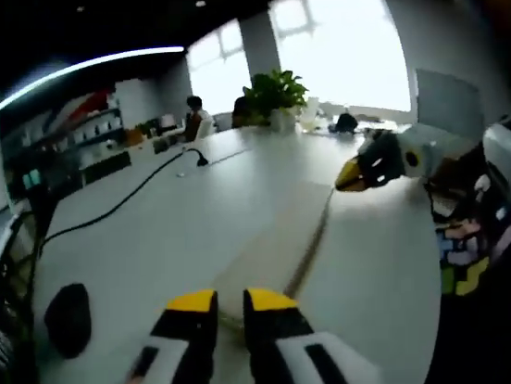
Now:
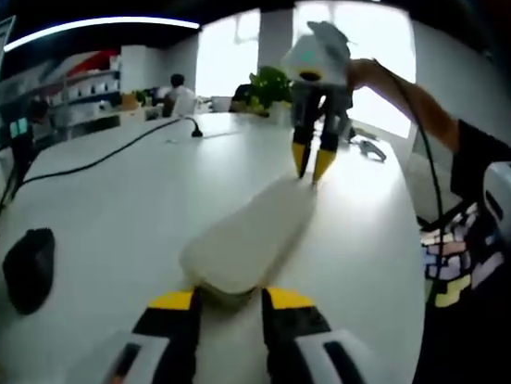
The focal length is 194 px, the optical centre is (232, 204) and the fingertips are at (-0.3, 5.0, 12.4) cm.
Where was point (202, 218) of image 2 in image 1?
[225, 248]
